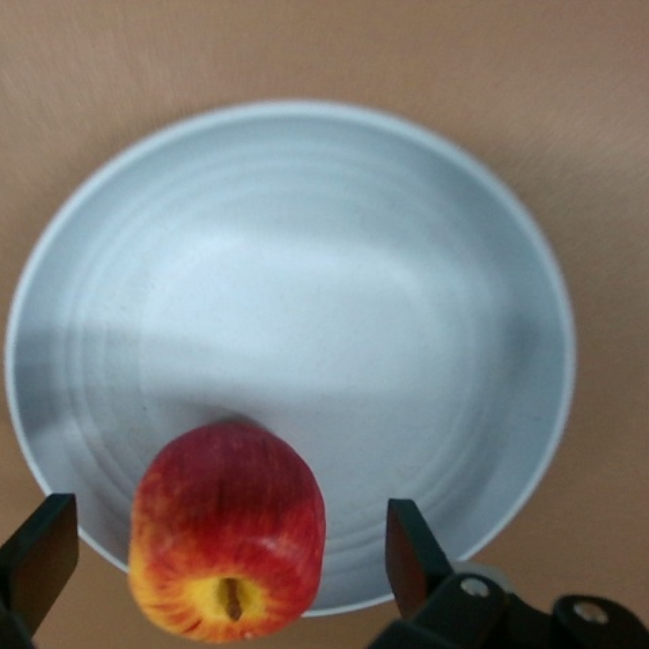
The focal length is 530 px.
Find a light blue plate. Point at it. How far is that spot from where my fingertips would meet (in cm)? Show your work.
Where the fingertips would meet: pixel (232, 528), depth ~ 16.4 cm
Light blue plate: pixel (303, 310), depth ~ 19.5 cm
Forward = object depth - fingertip depth = 19.5 - 16.4 = 3.1 cm
Right of the fingertips ~ 2.5 cm
Down from the fingertips ~ -7.0 cm
Total distance = sqrt(forward**2 + right**2 + down**2) = sqrt(3.1**2 + 2.5**2 + (-7.0)**2) = 8.1 cm
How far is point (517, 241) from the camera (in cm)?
17.1
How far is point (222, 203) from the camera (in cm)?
17.8
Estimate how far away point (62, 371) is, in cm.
19.6
